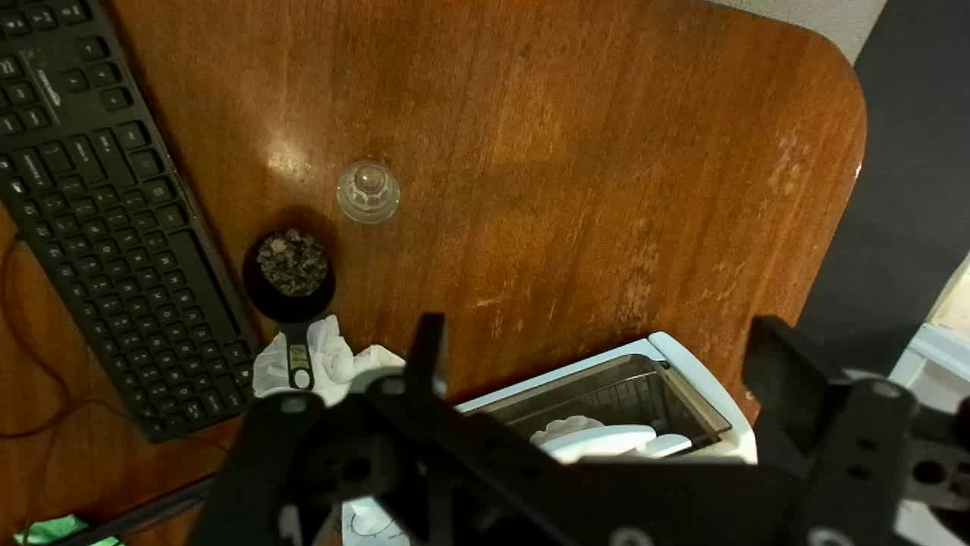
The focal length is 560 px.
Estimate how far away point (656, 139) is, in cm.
55.8
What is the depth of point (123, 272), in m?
0.492
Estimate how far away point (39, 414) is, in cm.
54.6
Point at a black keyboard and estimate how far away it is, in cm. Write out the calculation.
Pixel: (99, 202)
Edge pixels: (31, 248), (180, 177)
Apparent size = √((180 − 31)² + (248 − 177)²) = 165 px
Physical size ≈ 13.5 cm
Distance = focal length × physical size / apparent size = 560 × 13.5 / 165 = 45.8 cm
